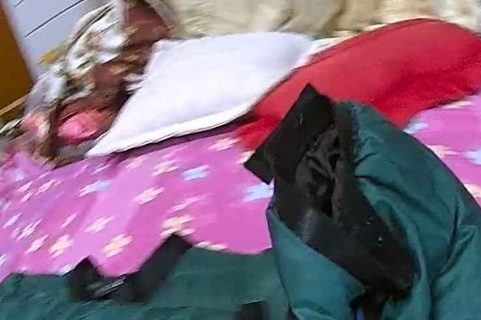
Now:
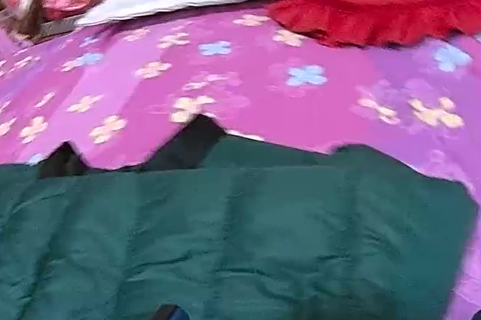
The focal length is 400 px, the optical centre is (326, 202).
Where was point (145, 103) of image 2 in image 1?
[143, 224]
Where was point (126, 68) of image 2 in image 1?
[129, 194]
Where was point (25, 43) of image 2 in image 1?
[46, 166]
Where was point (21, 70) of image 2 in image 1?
[46, 193]
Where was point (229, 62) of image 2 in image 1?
[205, 184]
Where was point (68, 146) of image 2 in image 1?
[87, 260]
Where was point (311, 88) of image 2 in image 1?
[262, 201]
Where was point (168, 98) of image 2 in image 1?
[159, 219]
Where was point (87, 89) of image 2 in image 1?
[100, 212]
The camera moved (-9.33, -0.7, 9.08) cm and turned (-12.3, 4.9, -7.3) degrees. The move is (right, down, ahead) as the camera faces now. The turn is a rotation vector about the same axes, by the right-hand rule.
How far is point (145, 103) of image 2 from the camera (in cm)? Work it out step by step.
Same point in image 1: (143, 224)
Lens distortion: too large to triangulate
Estimated depth ≈ 36.9 cm
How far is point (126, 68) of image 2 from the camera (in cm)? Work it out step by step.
Same point in image 1: (129, 194)
Lens distortion: too large to triangulate
Estimated depth ≈ 42.8 cm
